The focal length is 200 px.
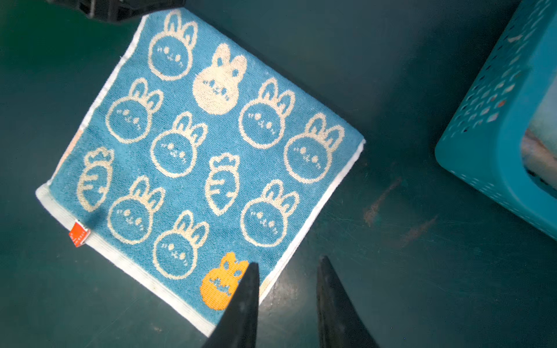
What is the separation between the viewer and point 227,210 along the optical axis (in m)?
0.20

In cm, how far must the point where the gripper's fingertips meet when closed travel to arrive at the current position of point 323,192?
11.2

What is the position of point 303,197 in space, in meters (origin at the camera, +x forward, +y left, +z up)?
(0.195, -0.023, -0.032)

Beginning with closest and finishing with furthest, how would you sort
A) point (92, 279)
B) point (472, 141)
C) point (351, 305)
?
point (351, 305) → point (472, 141) → point (92, 279)

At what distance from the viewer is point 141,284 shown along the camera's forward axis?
0.697 ft

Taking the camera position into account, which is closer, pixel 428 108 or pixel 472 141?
pixel 472 141

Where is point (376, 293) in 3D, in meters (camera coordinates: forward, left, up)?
(0.206, -0.102, -0.129)

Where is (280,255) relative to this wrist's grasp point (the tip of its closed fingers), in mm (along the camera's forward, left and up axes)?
(104, -1, -37)

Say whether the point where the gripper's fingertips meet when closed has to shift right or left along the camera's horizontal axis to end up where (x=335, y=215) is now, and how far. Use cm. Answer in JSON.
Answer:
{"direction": "right", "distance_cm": 5.9}

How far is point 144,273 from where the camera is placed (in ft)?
0.67

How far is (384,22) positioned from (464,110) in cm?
11.4

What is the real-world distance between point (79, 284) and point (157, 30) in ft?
0.90

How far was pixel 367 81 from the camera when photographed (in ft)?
0.68

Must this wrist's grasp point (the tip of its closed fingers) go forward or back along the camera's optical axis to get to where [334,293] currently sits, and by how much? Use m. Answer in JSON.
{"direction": "back", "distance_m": 0.022}

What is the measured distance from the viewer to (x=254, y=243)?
0.648ft

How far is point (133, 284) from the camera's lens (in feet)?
0.70

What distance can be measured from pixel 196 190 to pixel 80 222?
0.416ft

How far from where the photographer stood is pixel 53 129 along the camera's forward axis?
0.21m

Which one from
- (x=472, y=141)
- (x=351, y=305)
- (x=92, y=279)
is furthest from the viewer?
(x=92, y=279)

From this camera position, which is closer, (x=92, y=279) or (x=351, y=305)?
(x=351, y=305)

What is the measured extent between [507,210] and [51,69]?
51.0 cm

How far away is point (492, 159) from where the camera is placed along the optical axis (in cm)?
11.1

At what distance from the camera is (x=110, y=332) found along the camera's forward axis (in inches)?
8.48

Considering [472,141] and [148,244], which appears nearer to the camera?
[472,141]

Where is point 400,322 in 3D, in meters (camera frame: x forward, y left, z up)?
(0.205, -0.125, -0.158)

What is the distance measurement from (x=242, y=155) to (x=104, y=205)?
154 millimetres

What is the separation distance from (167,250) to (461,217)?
1.003 ft
